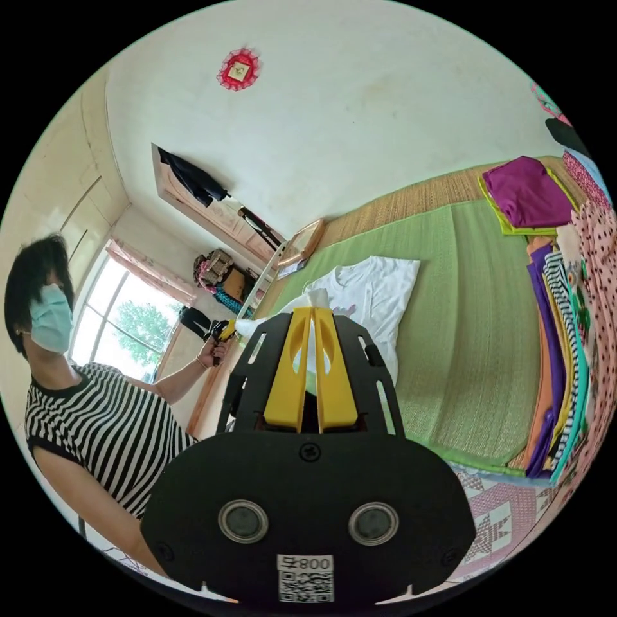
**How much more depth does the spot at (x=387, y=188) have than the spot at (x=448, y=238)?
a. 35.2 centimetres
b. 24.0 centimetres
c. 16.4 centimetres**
a. 35.2 centimetres

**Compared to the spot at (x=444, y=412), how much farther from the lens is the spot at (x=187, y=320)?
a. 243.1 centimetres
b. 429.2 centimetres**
a. 243.1 centimetres

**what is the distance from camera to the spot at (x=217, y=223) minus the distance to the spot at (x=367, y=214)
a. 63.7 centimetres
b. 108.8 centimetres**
b. 108.8 centimetres

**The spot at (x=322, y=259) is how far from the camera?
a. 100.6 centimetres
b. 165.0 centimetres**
a. 100.6 centimetres

